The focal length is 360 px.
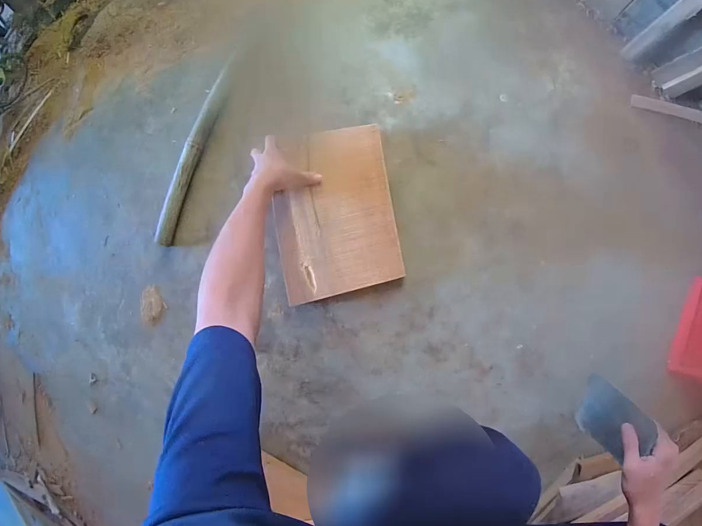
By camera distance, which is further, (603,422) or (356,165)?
(356,165)

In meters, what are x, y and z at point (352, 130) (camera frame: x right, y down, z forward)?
(-0.005, -0.241, 0.636)

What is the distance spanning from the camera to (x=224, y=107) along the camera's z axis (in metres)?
0.701

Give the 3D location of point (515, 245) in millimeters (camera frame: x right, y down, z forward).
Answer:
(319, -34, 655)

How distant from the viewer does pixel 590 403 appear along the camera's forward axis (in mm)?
397

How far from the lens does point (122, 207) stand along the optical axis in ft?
2.372

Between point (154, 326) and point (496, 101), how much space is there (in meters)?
0.865

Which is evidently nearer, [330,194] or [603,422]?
[603,422]

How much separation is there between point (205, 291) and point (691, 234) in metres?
1.021

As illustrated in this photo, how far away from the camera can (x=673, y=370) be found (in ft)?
1.998

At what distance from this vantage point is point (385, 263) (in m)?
0.622

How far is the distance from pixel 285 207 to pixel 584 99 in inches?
27.94

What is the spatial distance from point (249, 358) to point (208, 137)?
56.1 centimetres

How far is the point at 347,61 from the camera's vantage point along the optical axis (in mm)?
685

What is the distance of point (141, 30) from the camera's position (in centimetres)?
70.8

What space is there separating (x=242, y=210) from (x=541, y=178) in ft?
1.903

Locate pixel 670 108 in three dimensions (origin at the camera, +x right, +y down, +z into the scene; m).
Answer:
(0.830, -0.428, 0.618)

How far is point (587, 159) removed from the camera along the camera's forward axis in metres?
0.651

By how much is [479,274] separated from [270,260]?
1.315 feet

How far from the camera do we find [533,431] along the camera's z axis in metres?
0.640
